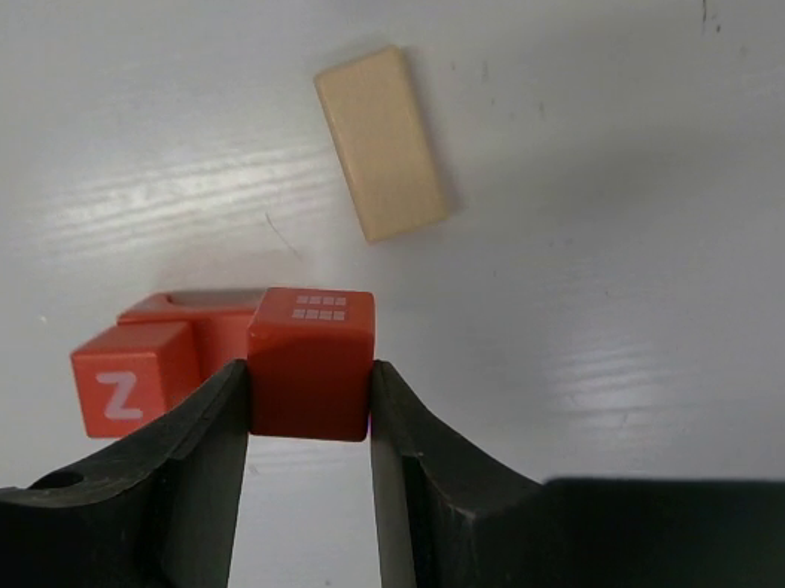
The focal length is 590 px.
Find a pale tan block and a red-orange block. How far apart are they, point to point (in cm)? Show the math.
Pale tan block: pixel (367, 94), depth ≈ 19.0 cm
Red-orange block: pixel (310, 355), depth ≈ 14.1 cm
Difference across the image ≈ 8.2 cm
Depth difference = 19.0 - 14.1 = 4.9 cm
Distance = √(difference across the image² + depth difference²) = √(8.2² + 4.9²) = 9.6 cm
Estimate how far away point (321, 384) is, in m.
0.14
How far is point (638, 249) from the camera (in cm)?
20.6
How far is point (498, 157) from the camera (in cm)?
20.4
